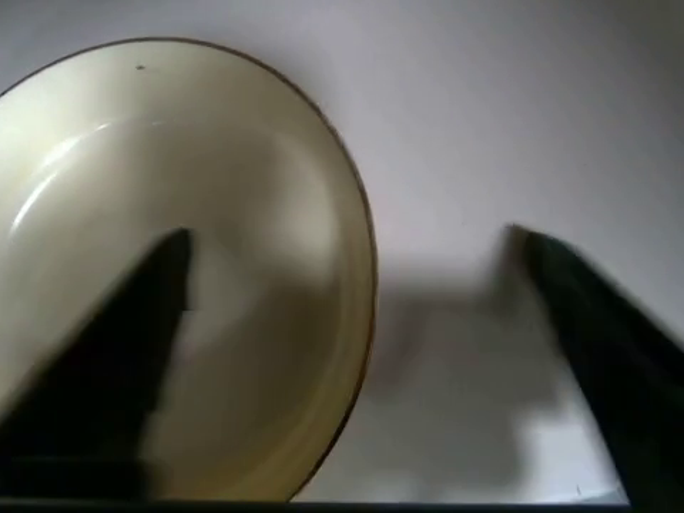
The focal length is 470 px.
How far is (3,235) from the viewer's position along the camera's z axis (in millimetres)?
159

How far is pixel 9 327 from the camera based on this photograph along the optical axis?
0.155m

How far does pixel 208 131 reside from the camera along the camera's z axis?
0.155 metres

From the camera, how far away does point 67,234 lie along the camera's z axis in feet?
0.521

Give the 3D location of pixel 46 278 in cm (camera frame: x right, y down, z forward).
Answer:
(-10.1, 0.8, 15.7)

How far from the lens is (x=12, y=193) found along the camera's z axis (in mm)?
161

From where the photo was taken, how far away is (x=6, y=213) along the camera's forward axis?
0.525 ft

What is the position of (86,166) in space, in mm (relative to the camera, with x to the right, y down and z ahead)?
(-90, -32, 161)

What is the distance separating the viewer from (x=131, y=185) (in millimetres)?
158

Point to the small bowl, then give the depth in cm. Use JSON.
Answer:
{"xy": [89, 185], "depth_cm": 16.0}

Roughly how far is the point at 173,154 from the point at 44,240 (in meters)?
0.055

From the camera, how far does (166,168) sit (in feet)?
0.514
